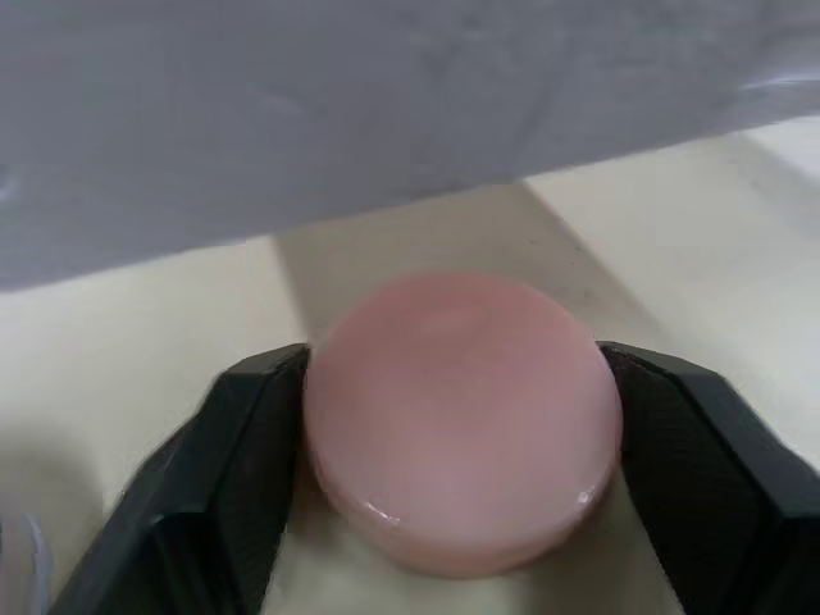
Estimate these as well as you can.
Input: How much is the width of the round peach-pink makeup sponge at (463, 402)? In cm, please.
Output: 5.4 cm
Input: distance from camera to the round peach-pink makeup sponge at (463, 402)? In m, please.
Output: 0.083 m
